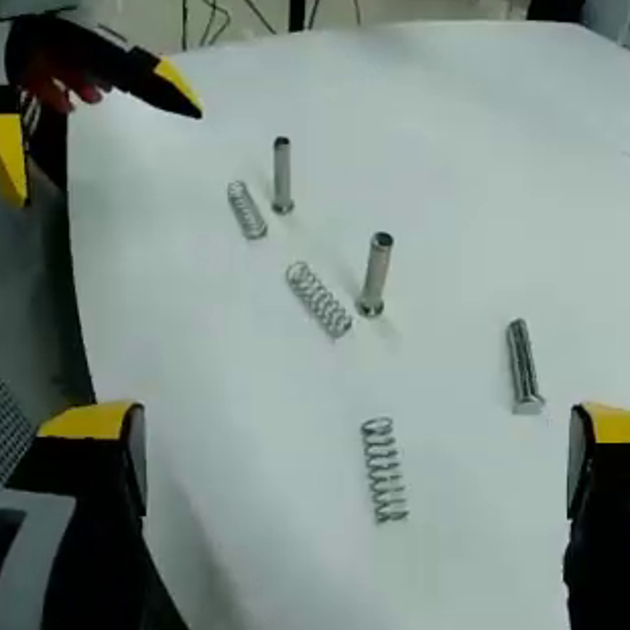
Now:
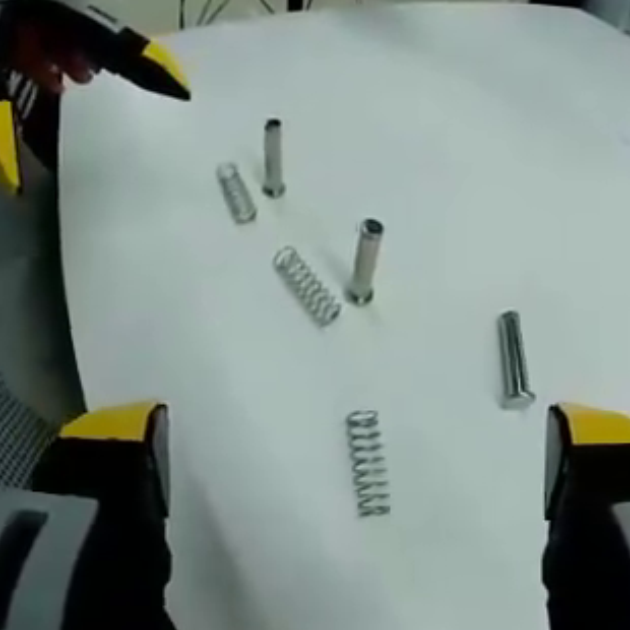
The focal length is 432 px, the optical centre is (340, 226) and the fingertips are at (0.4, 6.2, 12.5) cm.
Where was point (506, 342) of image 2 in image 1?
[515, 349]
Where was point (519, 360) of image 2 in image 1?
[528, 366]
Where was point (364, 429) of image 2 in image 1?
[380, 437]
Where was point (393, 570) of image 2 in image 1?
[407, 577]
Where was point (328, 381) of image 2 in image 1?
[340, 392]
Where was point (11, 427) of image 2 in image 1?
[17, 438]
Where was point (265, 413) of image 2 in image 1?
[279, 424]
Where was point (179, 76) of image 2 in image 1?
[191, 94]
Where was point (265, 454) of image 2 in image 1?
[279, 464]
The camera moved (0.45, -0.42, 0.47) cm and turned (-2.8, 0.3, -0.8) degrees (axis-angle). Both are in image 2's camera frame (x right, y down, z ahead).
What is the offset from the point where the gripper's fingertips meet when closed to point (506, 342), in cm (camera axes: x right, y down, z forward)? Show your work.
In image 1: (515, 349)
Lens distortion: too large to triangulate
Depth by eye ≈ 22.8 cm
Right of the camera ≈ 9.5 cm
Down from the camera ≈ 6.6 cm
From the fingertips = (right, down, depth) - fingertips = (9.5, 6.6, 22.8) - (0.4, 6.2, 12.5) = (9.1, 0.4, 10.3) cm
Between the fingers? no
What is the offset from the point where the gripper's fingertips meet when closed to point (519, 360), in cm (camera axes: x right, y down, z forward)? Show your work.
In image 1: (528, 366)
Lens distortion: too large to triangulate
Depth by eye ≈ 21.7 cm
Right of the camera ≈ 9.9 cm
Down from the camera ≈ 7.5 cm
From the fingertips = (right, down, depth) - fingertips = (9.9, 7.5, 21.7) - (0.4, 6.2, 12.5) = (9.5, 1.3, 9.2) cm
Between the fingers? no
